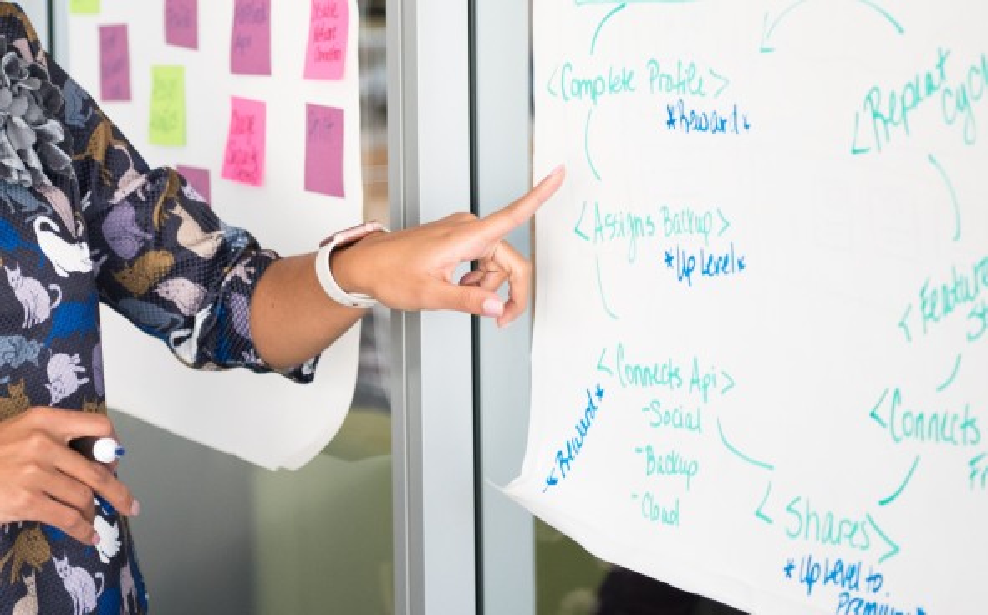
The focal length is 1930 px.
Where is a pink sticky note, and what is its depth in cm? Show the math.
Location: (325, 151)
Edge pixels: (323, 107), (328, 194)
Span in the image = sqrt((328 - 323)**2 + (194 - 107)**2) = 87 px
True span ~ 7.6 cm
Distance = focal length * true span / span in the image = 1930 * 7.6 / 87 = 168.6 cm
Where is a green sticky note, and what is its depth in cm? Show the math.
Location: (168, 106)
Edge pixels: (168, 67), (168, 144)
Span in the image = 144 - 67 = 77 px
True span ~ 7.5 cm
Distance = focal length * true span / span in the image = 1930 * 7.5 / 77 = 188.0 cm
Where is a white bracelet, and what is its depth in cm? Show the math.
Location: (328, 271)
Edge pixels: (338, 303), (351, 228)
Span in the image = sqrt((351 - 338)**2 + (303 - 228)**2) = 76 px
True span ~ 5.9 cm
Distance = focal length * true span / span in the image = 1930 * 5.9 / 76 = 149.8 cm
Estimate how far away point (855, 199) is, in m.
1.25
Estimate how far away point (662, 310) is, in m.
1.37
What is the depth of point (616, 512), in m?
1.42
